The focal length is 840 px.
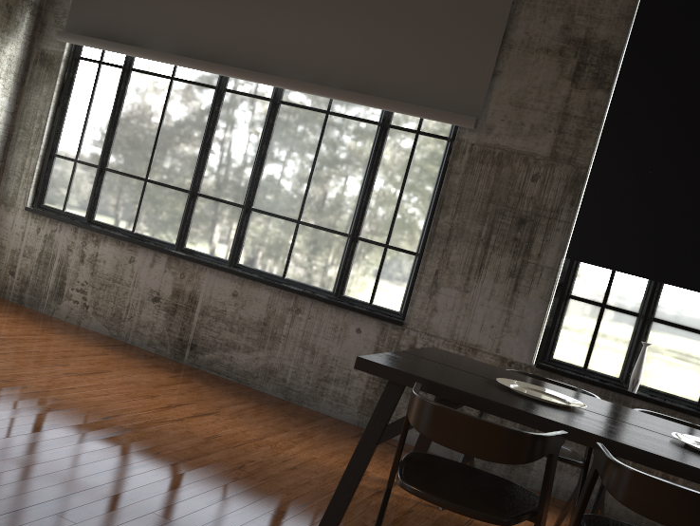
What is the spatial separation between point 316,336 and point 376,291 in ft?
2.23

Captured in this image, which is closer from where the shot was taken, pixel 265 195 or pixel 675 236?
pixel 675 236

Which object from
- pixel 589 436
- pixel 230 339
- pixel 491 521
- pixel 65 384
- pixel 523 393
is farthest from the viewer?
pixel 230 339

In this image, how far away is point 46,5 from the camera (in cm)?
883

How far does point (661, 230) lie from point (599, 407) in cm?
215

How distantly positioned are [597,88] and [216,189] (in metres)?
3.58

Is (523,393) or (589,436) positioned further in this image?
(523,393)

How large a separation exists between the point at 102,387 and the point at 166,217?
2412mm

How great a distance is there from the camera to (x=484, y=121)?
716 cm

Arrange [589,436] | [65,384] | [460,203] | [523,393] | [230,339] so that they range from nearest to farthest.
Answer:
[589,436] < [523,393] < [65,384] < [460,203] < [230,339]

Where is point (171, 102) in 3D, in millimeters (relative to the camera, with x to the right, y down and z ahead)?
(-1768, -1587, 8357)

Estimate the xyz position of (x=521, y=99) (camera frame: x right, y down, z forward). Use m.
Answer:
(1.43, -1.36, 7.06)

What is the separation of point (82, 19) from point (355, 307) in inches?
163

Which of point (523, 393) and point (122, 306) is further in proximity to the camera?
point (122, 306)

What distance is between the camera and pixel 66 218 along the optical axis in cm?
858

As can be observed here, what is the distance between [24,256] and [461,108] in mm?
4780

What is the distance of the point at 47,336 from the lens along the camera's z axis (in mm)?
7572

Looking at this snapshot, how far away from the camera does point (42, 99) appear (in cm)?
878

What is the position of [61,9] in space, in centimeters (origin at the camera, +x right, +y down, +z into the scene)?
(-299, -261, 876)

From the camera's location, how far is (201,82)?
8253 mm

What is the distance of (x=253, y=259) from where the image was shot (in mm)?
7936

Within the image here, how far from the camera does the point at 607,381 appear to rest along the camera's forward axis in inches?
265

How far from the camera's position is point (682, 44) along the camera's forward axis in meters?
6.67
